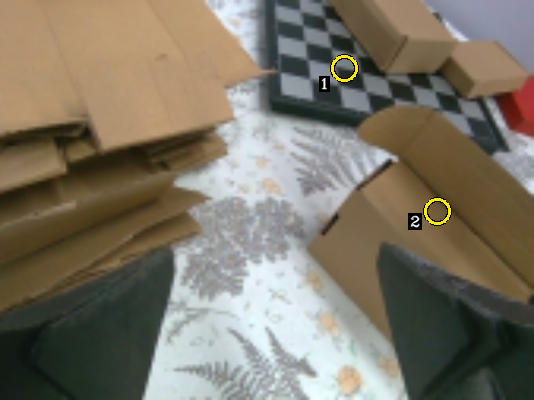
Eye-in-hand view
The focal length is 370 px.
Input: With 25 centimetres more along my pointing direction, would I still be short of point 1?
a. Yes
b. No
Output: a
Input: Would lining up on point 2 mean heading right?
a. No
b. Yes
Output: b
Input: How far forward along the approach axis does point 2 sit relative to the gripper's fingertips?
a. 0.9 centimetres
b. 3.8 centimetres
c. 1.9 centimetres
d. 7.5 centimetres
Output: d
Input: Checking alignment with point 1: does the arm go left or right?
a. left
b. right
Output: b
